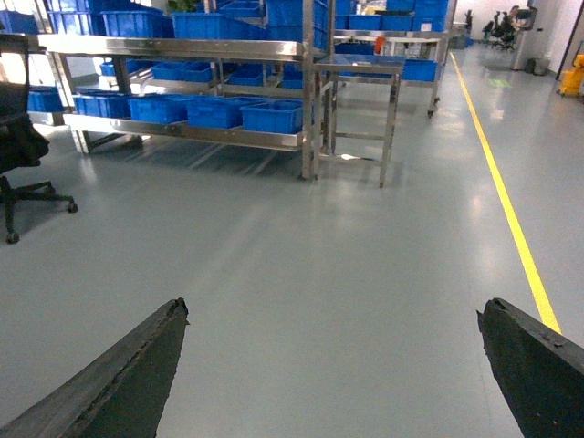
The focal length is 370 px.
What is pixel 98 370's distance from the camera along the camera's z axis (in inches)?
2.83

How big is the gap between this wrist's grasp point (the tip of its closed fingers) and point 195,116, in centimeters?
265.4

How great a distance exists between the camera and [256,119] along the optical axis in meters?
2.37

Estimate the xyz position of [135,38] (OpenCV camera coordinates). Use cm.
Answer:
(-102.9, -119.8, 231.4)

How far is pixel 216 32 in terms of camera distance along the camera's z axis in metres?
2.20

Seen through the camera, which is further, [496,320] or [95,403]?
[496,320]

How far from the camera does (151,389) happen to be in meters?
0.08

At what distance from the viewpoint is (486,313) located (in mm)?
98

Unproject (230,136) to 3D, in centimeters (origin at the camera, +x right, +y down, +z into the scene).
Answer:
(-45.1, -60.8, 245.1)

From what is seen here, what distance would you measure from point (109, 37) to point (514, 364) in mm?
2896

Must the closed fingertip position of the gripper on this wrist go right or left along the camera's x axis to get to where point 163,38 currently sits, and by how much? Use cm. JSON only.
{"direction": "left", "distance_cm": 84.1}

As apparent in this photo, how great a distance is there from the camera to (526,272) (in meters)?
1.71

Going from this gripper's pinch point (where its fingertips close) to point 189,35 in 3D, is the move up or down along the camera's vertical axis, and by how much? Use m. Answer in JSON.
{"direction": "up", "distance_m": 1.216}

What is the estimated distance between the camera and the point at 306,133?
7.972 ft

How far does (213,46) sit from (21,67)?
1.01 meters

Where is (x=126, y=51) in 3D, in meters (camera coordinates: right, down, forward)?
(-1.111, -1.141, 2.365)

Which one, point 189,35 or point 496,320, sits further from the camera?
point 189,35

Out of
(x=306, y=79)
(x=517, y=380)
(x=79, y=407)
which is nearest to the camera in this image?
(x=79, y=407)

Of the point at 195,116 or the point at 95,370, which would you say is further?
the point at 195,116

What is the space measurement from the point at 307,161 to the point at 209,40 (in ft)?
3.15

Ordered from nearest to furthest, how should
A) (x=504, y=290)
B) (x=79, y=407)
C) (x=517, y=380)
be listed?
(x=79, y=407)
(x=517, y=380)
(x=504, y=290)

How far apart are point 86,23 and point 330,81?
5.435 ft

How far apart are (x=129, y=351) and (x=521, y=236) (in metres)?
2.28

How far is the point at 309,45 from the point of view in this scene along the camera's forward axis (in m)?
2.15

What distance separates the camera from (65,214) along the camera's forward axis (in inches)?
86.00

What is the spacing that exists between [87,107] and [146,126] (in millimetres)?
521

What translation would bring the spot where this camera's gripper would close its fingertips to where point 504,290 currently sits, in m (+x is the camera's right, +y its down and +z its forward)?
(0.892, 0.254, 1.495)
